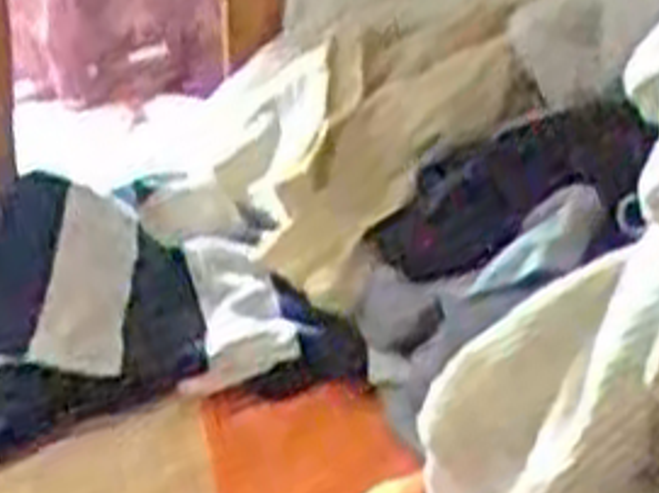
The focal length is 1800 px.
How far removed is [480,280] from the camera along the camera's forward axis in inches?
29.33

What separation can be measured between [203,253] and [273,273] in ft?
0.113

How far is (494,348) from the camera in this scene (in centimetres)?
62.7

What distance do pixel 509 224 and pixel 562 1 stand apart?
129 millimetres

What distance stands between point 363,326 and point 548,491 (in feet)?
0.654

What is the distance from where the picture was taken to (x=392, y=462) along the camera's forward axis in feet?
2.320

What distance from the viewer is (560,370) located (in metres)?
0.606

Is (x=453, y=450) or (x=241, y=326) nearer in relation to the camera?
(x=453, y=450)

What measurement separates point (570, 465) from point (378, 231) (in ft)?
0.744

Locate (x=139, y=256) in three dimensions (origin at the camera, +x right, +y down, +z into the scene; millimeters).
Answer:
(-83, 4, 787)

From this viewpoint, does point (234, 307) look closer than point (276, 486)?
No

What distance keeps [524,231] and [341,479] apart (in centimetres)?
13.7

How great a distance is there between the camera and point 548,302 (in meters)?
0.629

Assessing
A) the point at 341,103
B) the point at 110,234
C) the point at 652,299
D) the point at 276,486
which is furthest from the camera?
the point at 341,103

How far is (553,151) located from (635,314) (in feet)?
0.582

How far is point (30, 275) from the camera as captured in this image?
2.601 ft

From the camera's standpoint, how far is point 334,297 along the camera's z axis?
0.774 meters

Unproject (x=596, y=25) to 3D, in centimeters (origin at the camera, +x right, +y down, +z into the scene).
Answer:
(12.4, -10.2, 84.8)

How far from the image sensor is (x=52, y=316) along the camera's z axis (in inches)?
30.30

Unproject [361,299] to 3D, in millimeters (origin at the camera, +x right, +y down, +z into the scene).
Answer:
(14, 23, 774)

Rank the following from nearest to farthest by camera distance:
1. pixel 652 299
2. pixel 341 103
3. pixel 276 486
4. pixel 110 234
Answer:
pixel 652 299 < pixel 276 486 < pixel 110 234 < pixel 341 103

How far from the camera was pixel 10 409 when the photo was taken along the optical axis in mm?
721

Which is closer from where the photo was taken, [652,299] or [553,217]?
[652,299]
